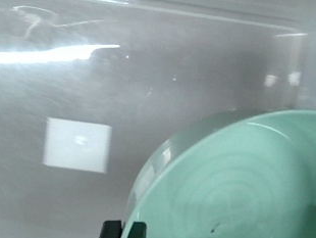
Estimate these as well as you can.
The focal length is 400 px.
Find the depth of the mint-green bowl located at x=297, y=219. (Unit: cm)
19.2 cm
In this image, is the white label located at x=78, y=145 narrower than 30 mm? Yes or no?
No
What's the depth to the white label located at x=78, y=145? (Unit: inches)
11.5 in
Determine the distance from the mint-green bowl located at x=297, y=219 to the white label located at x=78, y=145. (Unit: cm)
16.2 cm
